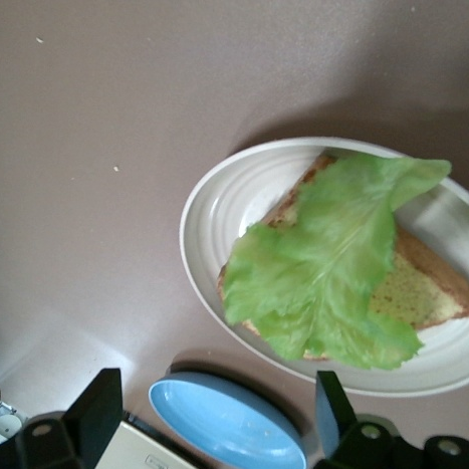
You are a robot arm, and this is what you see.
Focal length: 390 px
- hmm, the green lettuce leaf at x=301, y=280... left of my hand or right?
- right
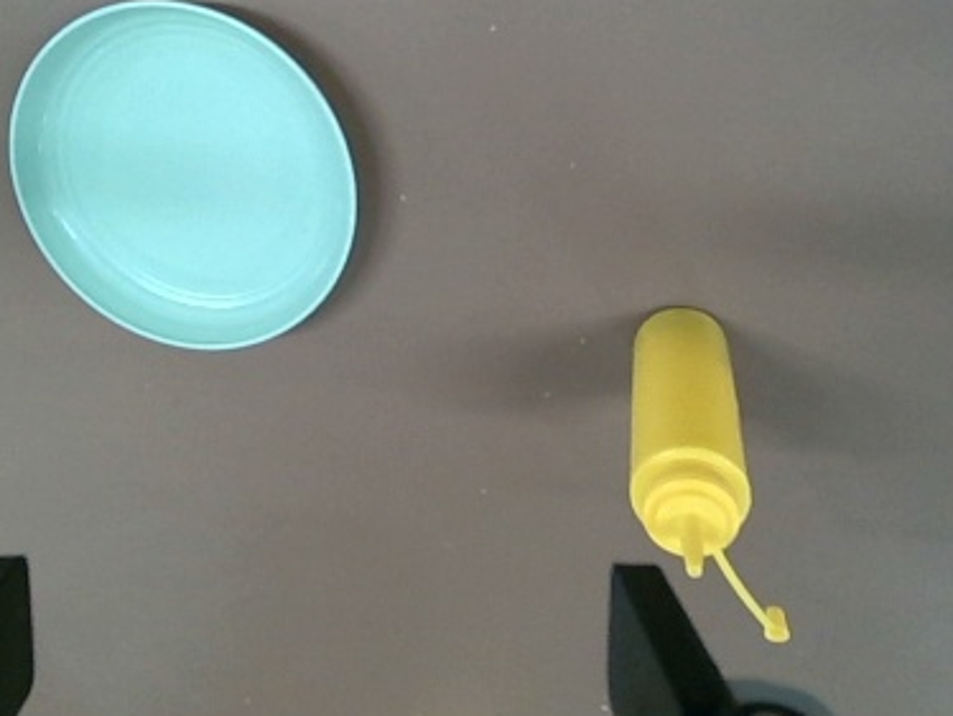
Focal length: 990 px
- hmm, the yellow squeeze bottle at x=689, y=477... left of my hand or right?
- right
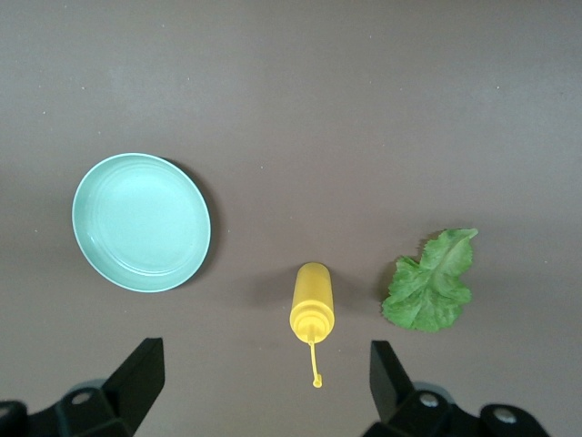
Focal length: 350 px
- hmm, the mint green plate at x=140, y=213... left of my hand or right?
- left
